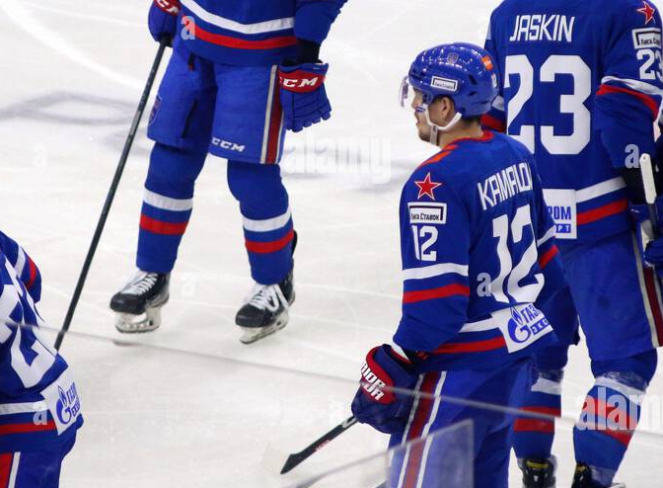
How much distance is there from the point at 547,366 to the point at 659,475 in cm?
181

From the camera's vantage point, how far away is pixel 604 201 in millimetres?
8686

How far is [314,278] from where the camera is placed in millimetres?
11518

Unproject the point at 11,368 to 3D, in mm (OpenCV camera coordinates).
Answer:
(-614, 239, 7098)

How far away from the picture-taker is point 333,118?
13949mm

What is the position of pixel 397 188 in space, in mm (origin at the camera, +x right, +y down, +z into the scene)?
(228, -193, 12842)

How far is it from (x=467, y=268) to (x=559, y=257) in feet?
5.17

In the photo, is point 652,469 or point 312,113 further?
point 312,113

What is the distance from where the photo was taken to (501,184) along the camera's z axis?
23.8 ft

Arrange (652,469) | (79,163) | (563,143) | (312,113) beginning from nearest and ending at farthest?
(652,469), (563,143), (312,113), (79,163)

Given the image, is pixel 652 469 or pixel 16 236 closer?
pixel 652 469

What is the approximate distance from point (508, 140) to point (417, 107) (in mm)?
196

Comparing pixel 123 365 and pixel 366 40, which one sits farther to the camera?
pixel 366 40

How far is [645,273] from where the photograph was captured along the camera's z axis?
8719mm

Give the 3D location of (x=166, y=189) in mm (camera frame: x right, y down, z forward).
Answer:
(-481, -159, 10765)

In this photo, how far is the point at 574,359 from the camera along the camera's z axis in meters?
10.5

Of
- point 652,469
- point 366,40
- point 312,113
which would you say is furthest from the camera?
point 366,40

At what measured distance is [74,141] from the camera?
1345 cm

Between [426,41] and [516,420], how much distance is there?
30.6 feet

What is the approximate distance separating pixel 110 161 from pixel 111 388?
5.69m

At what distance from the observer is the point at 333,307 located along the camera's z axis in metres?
11.2

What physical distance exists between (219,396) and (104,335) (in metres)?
3.55

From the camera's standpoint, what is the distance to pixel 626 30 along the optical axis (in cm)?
848
